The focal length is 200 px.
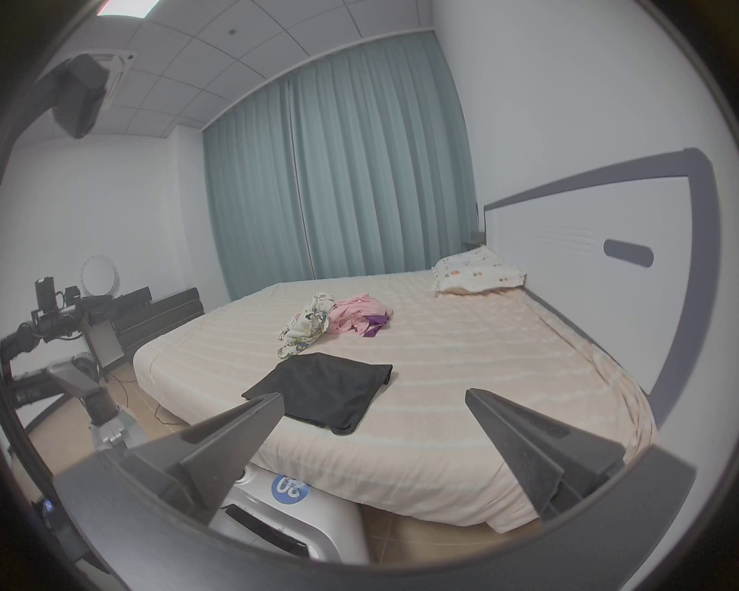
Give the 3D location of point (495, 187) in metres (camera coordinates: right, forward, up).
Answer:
(0.798, 1.031, 0.684)

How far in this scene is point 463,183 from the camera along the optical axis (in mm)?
1503

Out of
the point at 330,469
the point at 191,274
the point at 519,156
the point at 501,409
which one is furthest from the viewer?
the point at 191,274

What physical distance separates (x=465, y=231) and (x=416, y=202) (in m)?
0.517

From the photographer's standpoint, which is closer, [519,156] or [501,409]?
[501,409]

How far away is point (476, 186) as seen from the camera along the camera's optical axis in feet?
4.668

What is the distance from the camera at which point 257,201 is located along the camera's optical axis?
2.042 metres

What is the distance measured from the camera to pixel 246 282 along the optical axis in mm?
2483

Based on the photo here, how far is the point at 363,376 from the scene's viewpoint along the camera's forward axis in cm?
42.6

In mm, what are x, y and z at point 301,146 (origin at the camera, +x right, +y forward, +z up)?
(-694, 1707, 1548)

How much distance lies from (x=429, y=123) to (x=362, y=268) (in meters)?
1.511

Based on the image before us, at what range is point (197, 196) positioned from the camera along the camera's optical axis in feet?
6.804

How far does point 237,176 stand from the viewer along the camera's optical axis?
2.000 metres

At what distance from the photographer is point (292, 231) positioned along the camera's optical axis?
2.051 meters

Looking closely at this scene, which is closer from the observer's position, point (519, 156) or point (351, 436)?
point (351, 436)

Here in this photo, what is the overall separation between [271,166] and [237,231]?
96.0cm

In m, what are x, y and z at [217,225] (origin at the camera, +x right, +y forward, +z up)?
(-2.142, 2.310, 0.996)

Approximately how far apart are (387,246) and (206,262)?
8.216 feet

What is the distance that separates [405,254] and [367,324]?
1280 millimetres

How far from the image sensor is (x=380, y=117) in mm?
1455

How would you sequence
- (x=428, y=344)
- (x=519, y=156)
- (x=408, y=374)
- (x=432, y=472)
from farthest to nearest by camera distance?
1. (x=519, y=156)
2. (x=428, y=344)
3. (x=408, y=374)
4. (x=432, y=472)

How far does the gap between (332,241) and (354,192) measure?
1.737 feet

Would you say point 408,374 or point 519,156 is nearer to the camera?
point 408,374
